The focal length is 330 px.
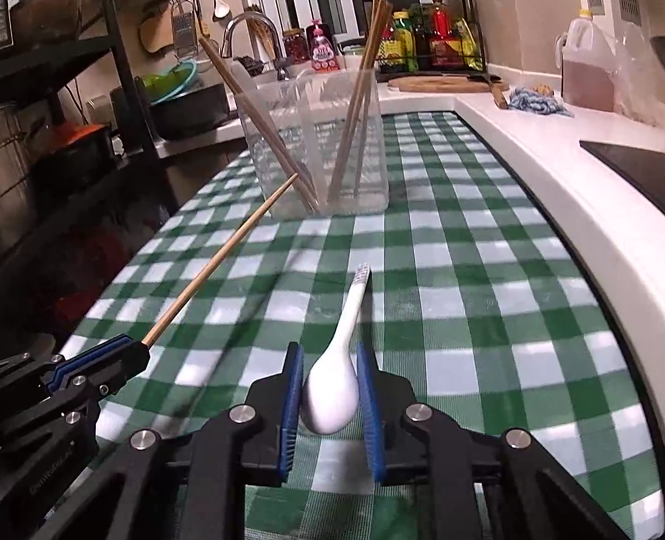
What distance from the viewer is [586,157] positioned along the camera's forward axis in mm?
279

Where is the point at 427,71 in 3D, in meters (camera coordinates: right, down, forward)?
(0.324, -0.679, 0.944)

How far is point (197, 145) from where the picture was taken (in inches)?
31.18

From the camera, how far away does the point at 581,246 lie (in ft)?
0.684

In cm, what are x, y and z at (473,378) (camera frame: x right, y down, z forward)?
(8.3, 6.3, 17.4)

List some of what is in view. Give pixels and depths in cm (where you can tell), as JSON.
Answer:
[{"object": "white spoon", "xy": [338, 382], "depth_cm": 11.3}, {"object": "white counter", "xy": [613, 253]}, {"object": "green checked cloth", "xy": [463, 296], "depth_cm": 22.7}]

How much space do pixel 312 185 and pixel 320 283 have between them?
5.16 inches

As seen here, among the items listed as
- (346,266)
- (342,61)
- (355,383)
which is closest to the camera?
(355,383)

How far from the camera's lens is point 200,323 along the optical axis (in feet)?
0.834

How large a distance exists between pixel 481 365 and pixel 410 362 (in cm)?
4.4

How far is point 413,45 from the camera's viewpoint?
92.5cm

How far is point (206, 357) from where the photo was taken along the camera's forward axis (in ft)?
0.733

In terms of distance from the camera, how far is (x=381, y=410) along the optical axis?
83 mm

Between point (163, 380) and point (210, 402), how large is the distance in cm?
5.1

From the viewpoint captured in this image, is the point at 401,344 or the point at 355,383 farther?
the point at 401,344

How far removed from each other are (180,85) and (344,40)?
0.681m

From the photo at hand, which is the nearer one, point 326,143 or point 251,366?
point 251,366

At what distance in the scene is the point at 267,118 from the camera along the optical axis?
30.8 cm
